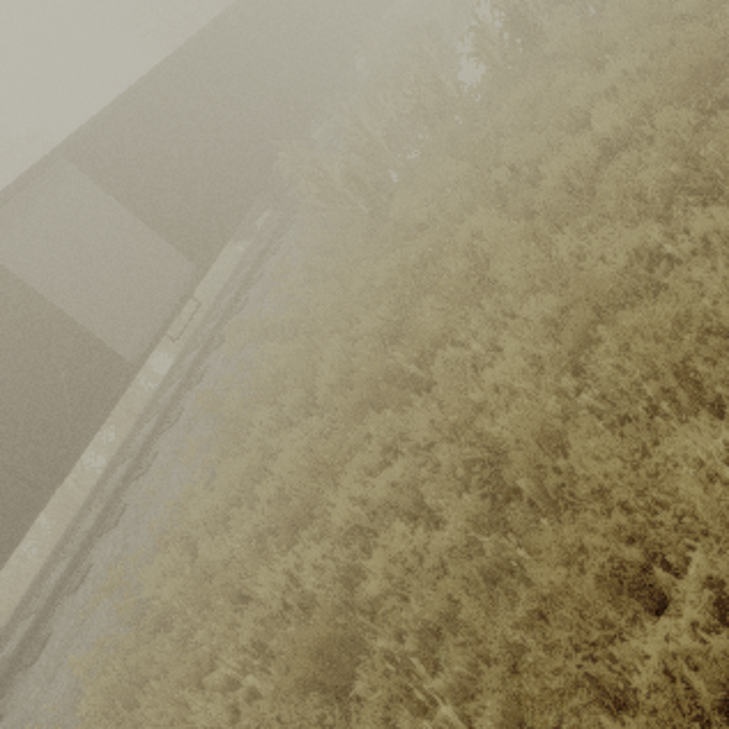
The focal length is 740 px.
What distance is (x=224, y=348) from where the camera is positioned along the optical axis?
13914 mm

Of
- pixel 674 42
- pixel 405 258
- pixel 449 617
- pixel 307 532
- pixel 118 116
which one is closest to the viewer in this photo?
pixel 449 617

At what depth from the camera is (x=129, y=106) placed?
14992 mm

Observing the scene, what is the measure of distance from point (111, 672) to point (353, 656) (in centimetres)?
360

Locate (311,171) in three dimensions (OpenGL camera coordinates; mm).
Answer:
(-1255, 4587, -16712)

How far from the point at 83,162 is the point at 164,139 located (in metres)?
2.22

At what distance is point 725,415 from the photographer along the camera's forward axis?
4.36 m

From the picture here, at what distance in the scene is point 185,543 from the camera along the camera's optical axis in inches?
393

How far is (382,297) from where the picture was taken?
9.29 m

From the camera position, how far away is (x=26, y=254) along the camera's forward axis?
1592cm

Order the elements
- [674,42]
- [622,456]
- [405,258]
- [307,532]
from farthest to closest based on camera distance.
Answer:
[405,258] → [674,42] → [307,532] → [622,456]

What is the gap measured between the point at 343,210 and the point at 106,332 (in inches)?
251

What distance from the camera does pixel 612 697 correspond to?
4302 mm

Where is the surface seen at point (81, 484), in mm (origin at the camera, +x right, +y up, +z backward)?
(-6326, -2516, -17018)

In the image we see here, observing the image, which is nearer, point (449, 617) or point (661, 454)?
point (661, 454)

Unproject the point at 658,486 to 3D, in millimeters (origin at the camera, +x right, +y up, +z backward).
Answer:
(1676, -654, -4401)

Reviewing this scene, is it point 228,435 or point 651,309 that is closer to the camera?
point 651,309

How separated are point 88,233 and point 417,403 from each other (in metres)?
12.5

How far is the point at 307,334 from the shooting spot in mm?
11648

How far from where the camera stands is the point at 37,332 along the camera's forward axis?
11.7m

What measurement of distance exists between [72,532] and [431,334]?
8.70 meters

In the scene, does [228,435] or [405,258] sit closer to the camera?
[405,258]

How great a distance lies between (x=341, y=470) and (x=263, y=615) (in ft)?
4.88
